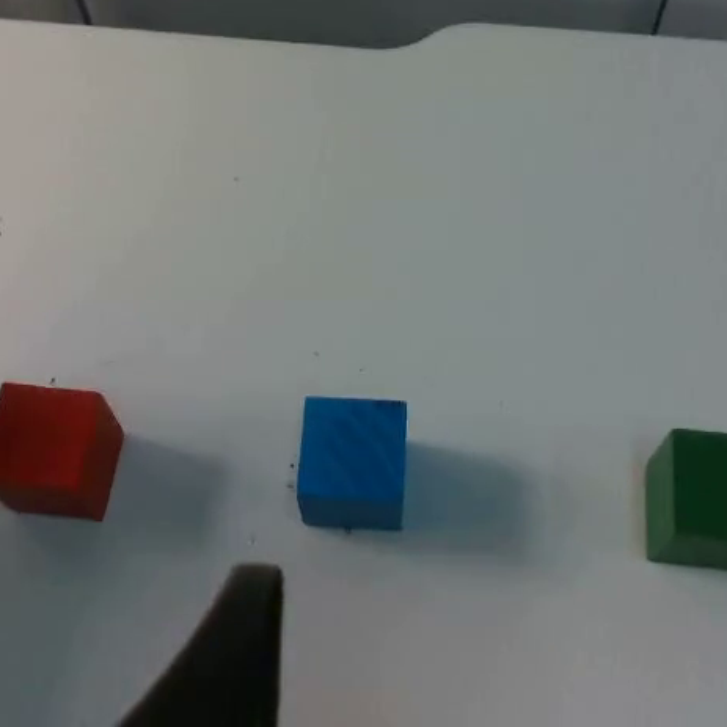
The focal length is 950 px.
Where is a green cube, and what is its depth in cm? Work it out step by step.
Location: (715, 500)
Opposite edges: (710, 567), (724, 434)
Apparent span = √((724 − 710)² + (567 − 434)²) = 134 px
Physical span ≈ 6.3 cm
Distance from the camera = focal length × physical span / apparent span = 950 × 6.3 / 134 = 44.7 cm
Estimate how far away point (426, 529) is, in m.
0.475
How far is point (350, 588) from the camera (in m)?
0.464
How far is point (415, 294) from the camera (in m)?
0.538
